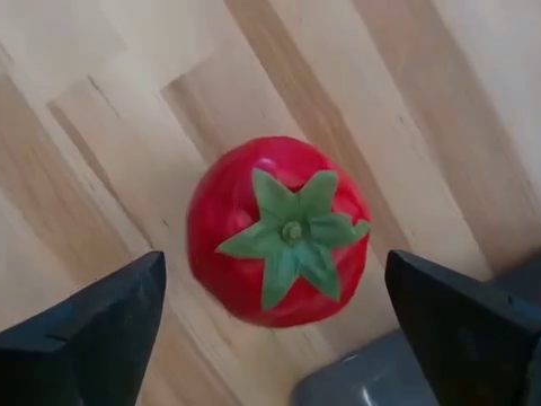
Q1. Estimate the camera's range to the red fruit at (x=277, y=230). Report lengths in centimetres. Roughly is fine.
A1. 11

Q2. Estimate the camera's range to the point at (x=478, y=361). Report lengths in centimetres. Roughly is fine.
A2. 7

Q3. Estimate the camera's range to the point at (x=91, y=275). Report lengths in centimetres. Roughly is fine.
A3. 18

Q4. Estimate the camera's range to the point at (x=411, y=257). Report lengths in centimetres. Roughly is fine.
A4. 10

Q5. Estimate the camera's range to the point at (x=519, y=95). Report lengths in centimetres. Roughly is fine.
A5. 16

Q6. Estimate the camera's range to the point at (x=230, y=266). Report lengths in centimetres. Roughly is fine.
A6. 11

